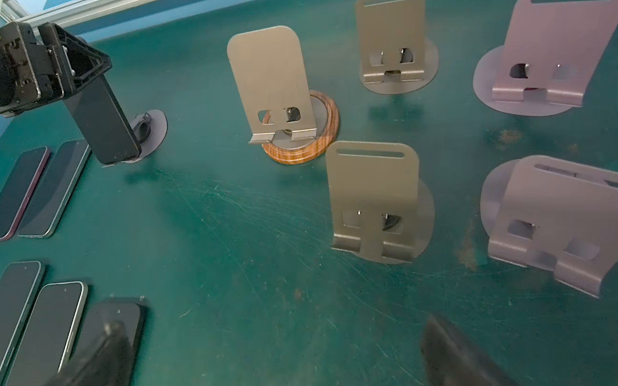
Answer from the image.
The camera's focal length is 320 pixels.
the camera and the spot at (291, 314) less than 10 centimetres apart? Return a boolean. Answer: false
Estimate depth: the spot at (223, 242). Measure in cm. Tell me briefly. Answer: Estimated at 32.3 centimetres.
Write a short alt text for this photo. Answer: Several metal stands and dark-screened phones are arranged on a scuffed green surface.
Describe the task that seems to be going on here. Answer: A gripper seems to be placing phones onto stands, or taking them off.
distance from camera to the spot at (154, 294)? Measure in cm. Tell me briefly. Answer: 31.9 centimetres from the camera.
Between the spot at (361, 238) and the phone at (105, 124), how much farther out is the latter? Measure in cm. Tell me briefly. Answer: That's about 10.8 centimetres.
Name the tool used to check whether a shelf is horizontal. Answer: A spirit level
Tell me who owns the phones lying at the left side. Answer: I can't tell who owns the phones from a photo.
